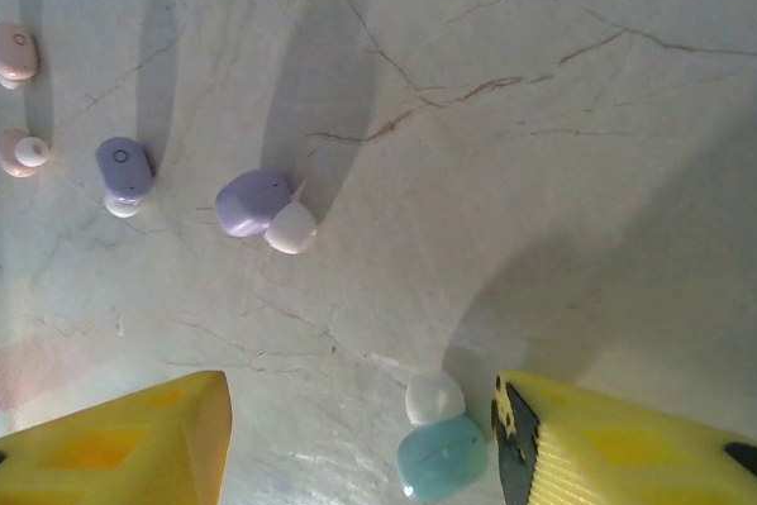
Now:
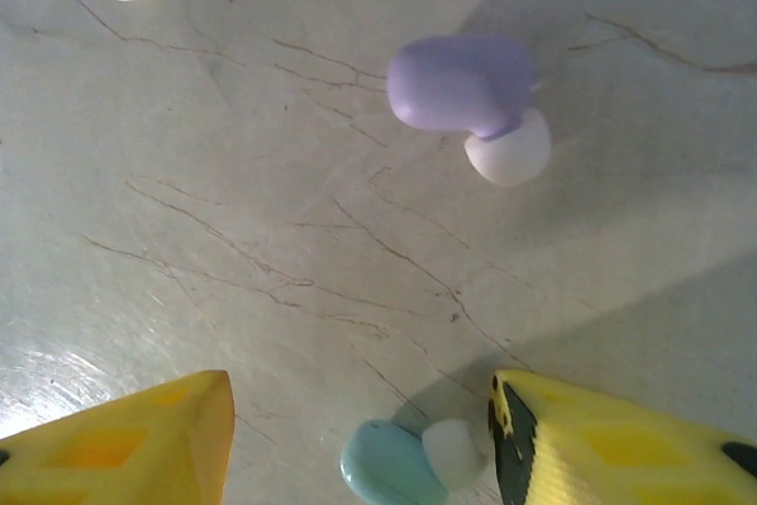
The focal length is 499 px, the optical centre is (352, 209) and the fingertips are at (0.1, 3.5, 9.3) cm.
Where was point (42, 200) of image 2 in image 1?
[143, 343]
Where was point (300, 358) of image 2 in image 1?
[279, 408]
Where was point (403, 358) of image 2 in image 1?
[323, 389]
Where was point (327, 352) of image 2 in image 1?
[288, 398]
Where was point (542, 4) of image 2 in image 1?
[285, 138]
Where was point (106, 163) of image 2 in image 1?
[159, 309]
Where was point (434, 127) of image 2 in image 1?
[250, 232]
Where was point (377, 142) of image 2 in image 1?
[255, 248]
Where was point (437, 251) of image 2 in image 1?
[307, 306]
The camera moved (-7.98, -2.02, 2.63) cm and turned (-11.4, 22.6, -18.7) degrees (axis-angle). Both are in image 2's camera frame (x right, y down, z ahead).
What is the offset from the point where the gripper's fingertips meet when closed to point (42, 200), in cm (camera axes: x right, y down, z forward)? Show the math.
Match in image 1: (143, 343)
Lens distortion: small
Corrected for the turn = (143, 343) rotated by (11.4, -22.6, 18.7) degrees = (-169, 133)
Disparity in x = -169 − 42 = -211 px
Pixels from centre = -169 − 352 = -521 px
Depth = (focal length × move right − pixels from centre × move ahead) ÷ disparity = (499 × (-7.98) − (-521) × 2.63) ÷ (-211) = (-3982.02 − (-1370.23)) ÷ (-211) = -2611.79 ÷ (-211) = 12.4 cm
Right of the camera = (x − centre x) × depth ÷ focal length = (42 − 352) × 12.4 ÷ 499 = -7.7 cm
Down from the camera = (y − centre y) × depth ÷ focal length = (200 − 209) × 12.4 ÷ 499 = -0.2 cm
Offset = (right, down, depth) − fingertips = (-7.7, -0.2, 12.4) − (0.1, 3.5, 9.3) = (-7.8, -3.7, 3.1) cm
Between the fingers? no
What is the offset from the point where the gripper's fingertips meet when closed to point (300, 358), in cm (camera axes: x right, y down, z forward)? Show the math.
Match in image 1: (279, 408)
Lens distortion: small
Corrected for the turn = (279, 408) rotated by (11.4, -22.6, 18.7) degrees = (12, 253)
Disparity in x = 12 − 300 = -288 px
Pixels from centre = 12 − 352 = -340 px
Depth = (focal length × move right − pixels from centre × move ahead) ÷ disparity = (499 × (-7.98) − (-340) × 2.63) ÷ (-288) = (-3982.02 − (-894.2)) ÷ (-288) = -3087.82 ÷ (-288) = 10.7 cm
Right of the camera = (x − centre x) × depth ÷ focal length = (300 − 352) × 10.7 ÷ 499 = -1.1 cm
Down from the camera = (y − centre y) × depth ÷ focal length = (358 − 209) × 10.7 ÷ 499 = 3.2 cm
Offset = (right, down, depth) − fingertips = (-1.1, 3.2, 10.7) − (0.1, 3.5, 9.3) = (-1.2, -0.3, 1.4) cm
Between the fingers? maybe
